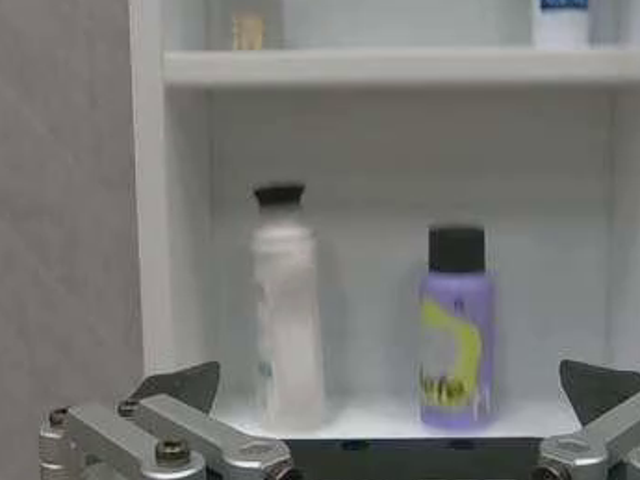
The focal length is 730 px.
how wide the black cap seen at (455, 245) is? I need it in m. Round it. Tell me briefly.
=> Approximately 0.03 m.
